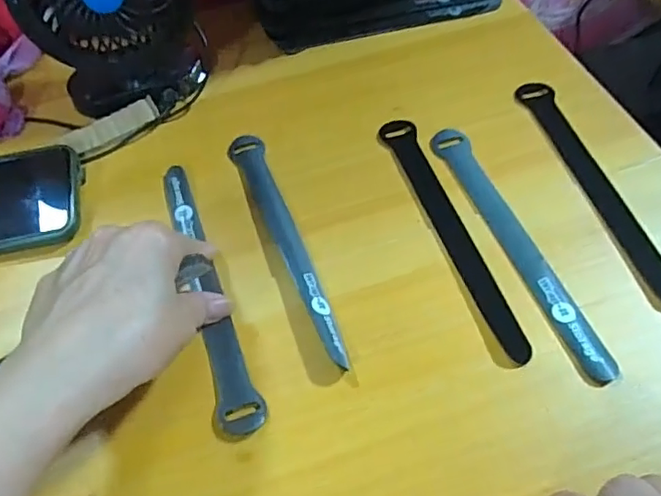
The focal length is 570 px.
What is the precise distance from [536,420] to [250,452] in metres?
0.153

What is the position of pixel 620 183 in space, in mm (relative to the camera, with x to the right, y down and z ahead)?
(191, -43, 390)

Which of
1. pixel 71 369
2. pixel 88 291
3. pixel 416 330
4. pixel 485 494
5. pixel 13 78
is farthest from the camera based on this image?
pixel 13 78

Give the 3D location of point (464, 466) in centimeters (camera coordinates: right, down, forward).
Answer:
(6.8, 11.2, 29.6)

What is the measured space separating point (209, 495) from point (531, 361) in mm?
189

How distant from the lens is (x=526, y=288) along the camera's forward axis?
35.1 cm

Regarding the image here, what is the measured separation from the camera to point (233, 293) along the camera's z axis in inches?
13.85

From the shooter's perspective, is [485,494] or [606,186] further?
[606,186]

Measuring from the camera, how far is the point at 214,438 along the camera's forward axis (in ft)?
0.991

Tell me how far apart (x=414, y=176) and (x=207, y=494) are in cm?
24.3

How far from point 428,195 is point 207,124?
176 millimetres

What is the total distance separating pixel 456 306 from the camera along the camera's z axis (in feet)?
1.127

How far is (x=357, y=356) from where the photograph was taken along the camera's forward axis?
1.079ft

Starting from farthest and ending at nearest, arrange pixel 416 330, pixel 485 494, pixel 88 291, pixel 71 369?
pixel 416 330 > pixel 485 494 > pixel 88 291 > pixel 71 369

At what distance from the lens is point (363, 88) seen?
448 millimetres

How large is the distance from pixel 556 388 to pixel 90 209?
31.9 cm

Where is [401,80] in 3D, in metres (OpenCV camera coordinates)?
(0.055, -0.131, 0.449)

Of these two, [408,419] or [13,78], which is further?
[13,78]

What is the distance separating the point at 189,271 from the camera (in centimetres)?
30.5

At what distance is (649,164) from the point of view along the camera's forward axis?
0.397 meters

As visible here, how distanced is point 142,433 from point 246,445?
6.0 centimetres

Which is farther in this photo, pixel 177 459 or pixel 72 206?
pixel 72 206

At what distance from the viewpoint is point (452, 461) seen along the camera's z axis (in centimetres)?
29.7
